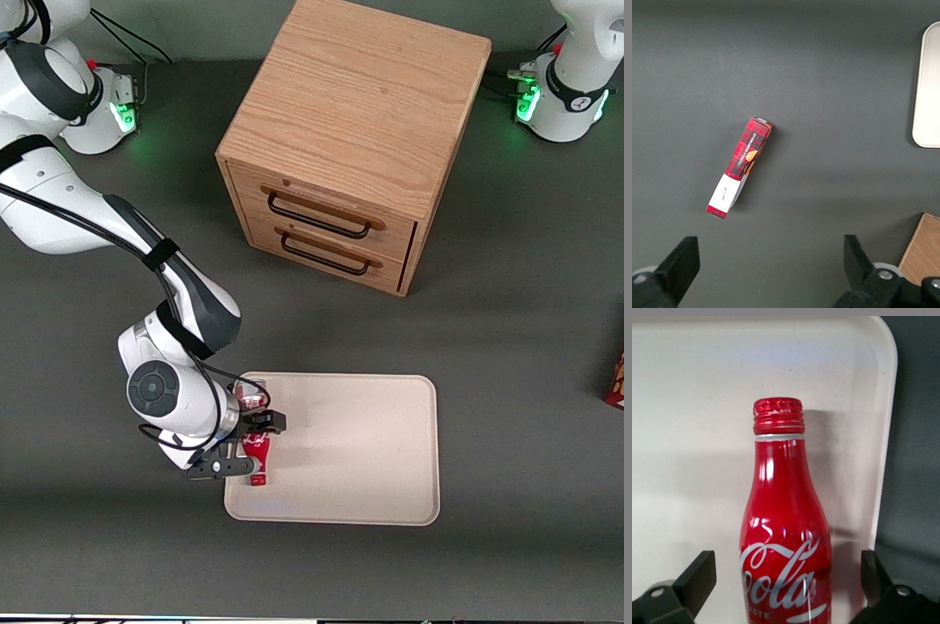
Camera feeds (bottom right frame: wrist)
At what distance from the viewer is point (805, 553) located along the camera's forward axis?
0.127 m

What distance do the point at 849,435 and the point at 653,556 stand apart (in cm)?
18.7

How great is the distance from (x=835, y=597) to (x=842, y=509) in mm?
65

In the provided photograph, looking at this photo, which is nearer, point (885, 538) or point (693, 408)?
point (885, 538)

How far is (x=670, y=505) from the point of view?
203 mm

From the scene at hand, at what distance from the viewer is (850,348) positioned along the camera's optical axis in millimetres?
157

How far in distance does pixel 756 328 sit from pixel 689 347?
2.13 inches

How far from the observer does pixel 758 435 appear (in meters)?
0.136

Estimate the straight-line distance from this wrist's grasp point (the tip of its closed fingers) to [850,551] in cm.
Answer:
4.7

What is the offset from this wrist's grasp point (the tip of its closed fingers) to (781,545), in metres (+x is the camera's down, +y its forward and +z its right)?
(-0.015, -0.029, -0.002)

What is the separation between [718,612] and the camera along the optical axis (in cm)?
19.9

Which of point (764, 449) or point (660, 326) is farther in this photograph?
point (660, 326)

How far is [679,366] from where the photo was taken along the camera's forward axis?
191 millimetres

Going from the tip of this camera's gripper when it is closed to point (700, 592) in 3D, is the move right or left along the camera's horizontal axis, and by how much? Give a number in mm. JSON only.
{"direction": "left", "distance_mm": 43}

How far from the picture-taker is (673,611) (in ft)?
0.286

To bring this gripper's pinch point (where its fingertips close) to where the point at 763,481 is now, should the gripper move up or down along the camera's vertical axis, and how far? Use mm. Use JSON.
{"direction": "up", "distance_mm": 48}

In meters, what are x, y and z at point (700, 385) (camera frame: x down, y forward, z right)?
(-0.063, 0.187, -0.063)

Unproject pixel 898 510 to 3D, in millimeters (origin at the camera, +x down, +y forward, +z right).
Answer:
(27, 158, 74)

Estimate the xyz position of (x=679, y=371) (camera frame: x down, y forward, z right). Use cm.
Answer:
(-7.5, 19.1, -8.1)

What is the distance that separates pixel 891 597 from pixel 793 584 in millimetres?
53

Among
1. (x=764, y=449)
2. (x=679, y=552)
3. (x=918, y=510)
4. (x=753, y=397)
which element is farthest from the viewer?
(x=679, y=552)

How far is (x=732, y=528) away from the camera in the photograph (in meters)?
0.190

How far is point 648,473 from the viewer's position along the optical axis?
0.677 feet

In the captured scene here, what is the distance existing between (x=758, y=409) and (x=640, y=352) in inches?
5.24

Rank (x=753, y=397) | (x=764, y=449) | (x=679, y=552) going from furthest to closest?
(x=679, y=552), (x=753, y=397), (x=764, y=449)

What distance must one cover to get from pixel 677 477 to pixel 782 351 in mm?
124

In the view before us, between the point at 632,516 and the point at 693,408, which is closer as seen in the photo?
the point at 693,408
